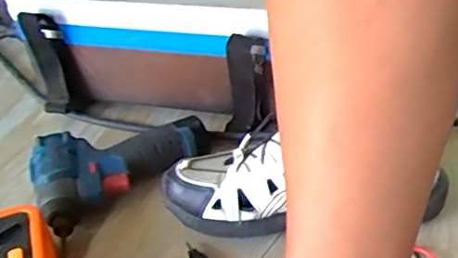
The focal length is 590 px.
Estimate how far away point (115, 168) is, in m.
0.629
